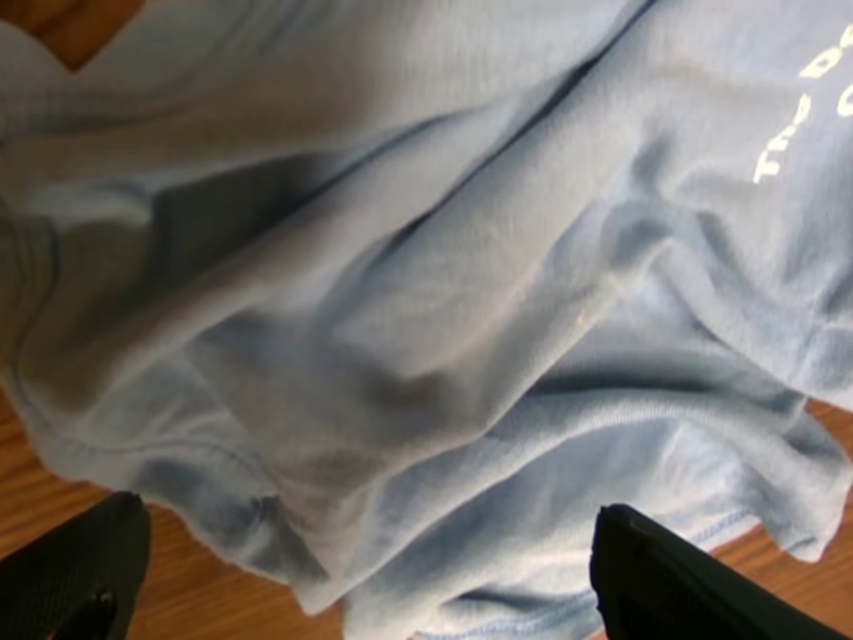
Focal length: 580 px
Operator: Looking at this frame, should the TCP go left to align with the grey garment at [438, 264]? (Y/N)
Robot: N.
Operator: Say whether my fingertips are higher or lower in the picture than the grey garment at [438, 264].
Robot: Lower.
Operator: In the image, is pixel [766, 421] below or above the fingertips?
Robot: Above.
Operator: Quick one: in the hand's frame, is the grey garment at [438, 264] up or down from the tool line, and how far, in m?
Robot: Up by 0.020 m.
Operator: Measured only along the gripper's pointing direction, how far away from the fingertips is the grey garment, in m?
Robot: 0.069 m.
